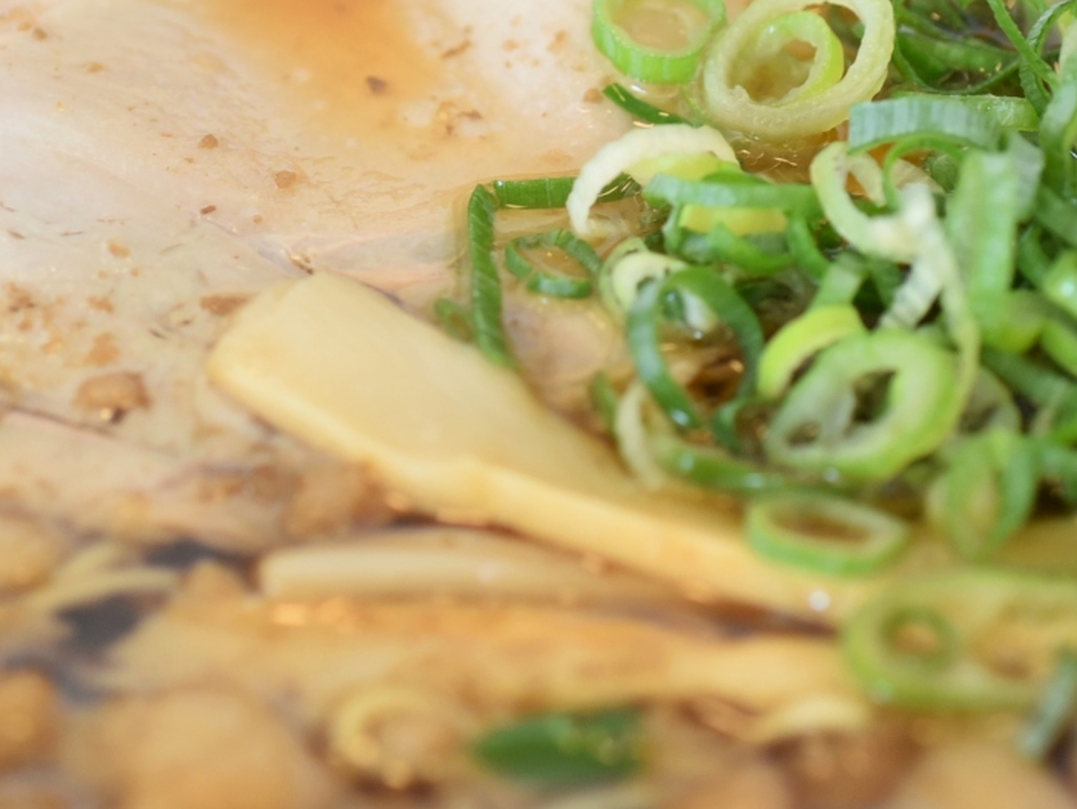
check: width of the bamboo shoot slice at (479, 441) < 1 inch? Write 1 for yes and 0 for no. 1
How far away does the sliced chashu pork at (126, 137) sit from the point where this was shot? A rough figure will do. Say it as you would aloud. nine inches
